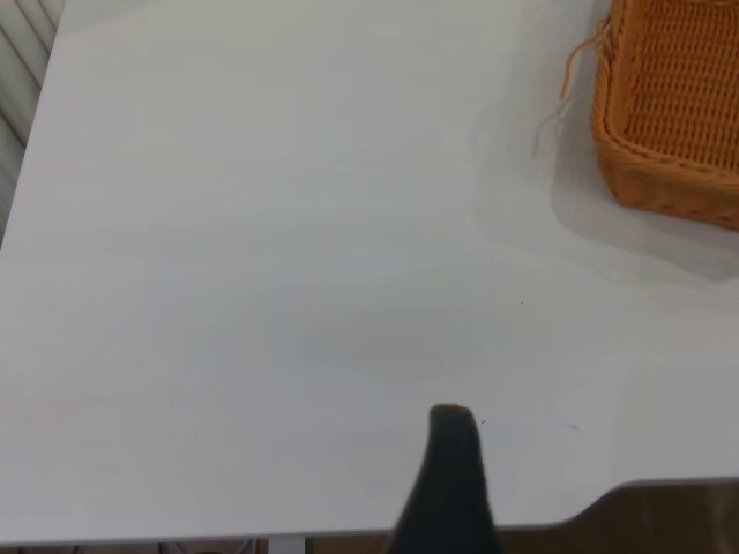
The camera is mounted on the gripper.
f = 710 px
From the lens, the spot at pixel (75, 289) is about fifty-four centimetres away.
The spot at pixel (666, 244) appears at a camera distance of fifty-four centimetres.
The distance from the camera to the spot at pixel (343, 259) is fifty-four centimetres.
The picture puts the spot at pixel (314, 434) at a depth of forty-seven centimetres.
